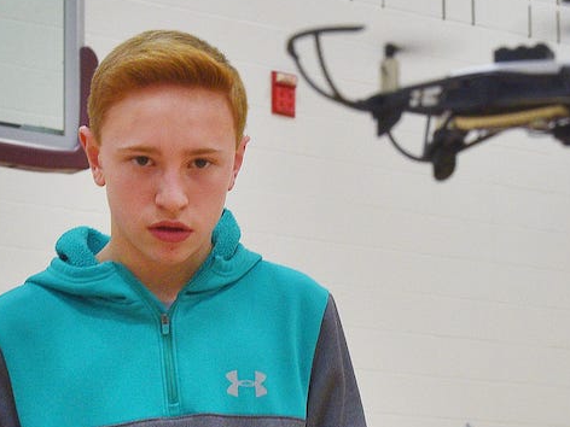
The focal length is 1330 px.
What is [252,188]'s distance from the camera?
620 centimetres

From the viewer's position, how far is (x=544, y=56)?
5683 millimetres

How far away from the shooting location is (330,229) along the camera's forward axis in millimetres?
6412

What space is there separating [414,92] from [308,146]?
776mm

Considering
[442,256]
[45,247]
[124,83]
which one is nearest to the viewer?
[124,83]

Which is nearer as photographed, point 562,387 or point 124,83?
point 124,83

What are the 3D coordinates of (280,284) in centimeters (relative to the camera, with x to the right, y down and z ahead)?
(-1, 10, 181)

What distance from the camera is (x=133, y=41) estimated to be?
169cm

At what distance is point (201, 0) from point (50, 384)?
187 inches

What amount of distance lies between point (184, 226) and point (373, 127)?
5.03 metres

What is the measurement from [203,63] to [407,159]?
5118 millimetres

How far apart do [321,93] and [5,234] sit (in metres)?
1.48

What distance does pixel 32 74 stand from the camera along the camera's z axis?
493 cm

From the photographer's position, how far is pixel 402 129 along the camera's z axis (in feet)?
22.1

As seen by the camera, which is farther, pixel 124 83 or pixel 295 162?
pixel 295 162

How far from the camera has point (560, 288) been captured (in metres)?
7.13

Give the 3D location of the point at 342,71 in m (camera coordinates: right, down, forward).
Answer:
(0.28, -0.70, 6.59)

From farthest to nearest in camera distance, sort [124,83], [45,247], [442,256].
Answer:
[442,256]
[45,247]
[124,83]

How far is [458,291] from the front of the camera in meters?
6.77

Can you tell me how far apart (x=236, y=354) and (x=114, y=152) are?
0.30m

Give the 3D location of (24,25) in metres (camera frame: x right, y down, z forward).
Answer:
(-0.98, -0.70, 4.98)

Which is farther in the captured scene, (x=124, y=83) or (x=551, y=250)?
(x=551, y=250)

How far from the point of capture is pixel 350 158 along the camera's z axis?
257 inches
